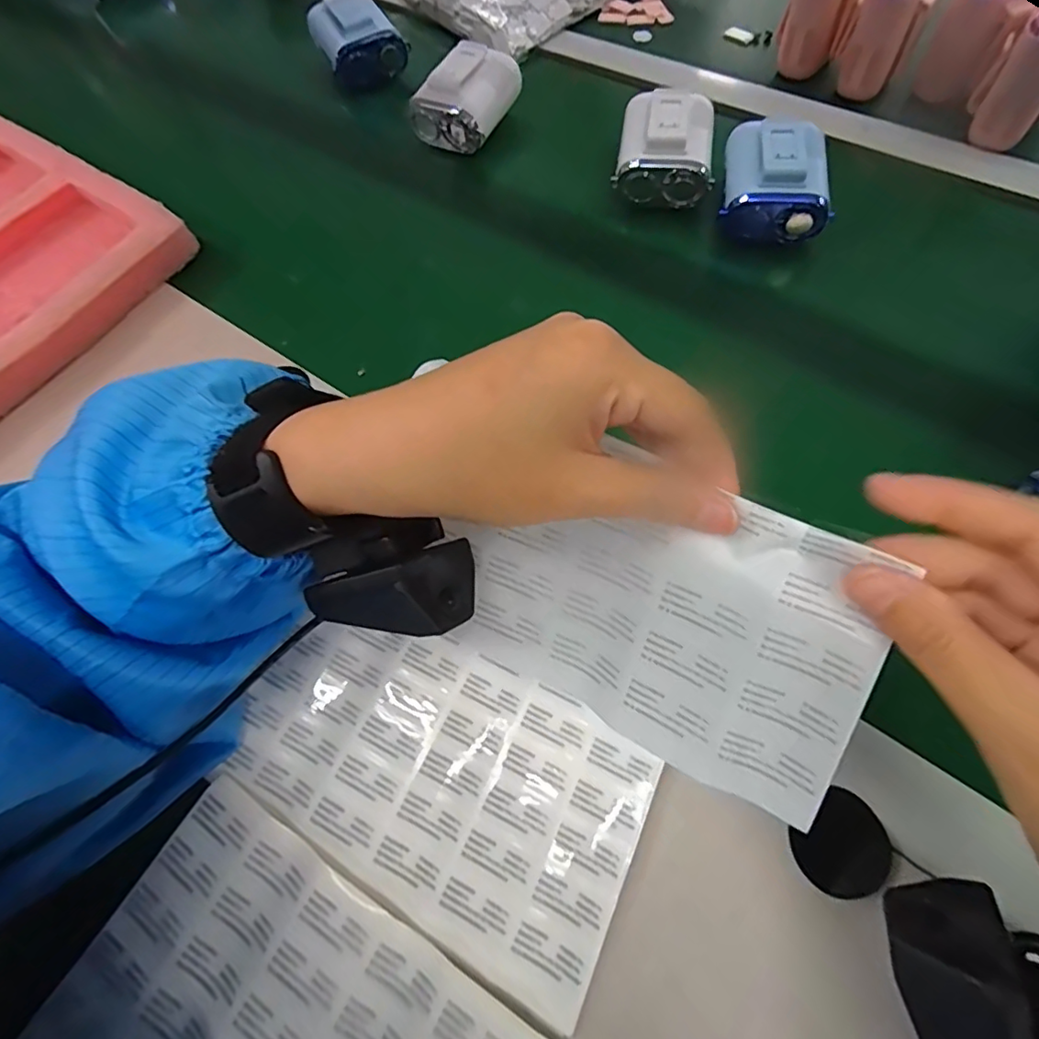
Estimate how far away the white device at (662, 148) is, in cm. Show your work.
Endpoints: (661, 88), (661, 206)
True size ≈ 8.8 cm
Size in pixels = 206 - 88 = 118 px
Focal length ≈ 550 px
Distance from the camera = focal length * true size / size in pixels = 550 * 8.8 / 118 = 41.0 cm
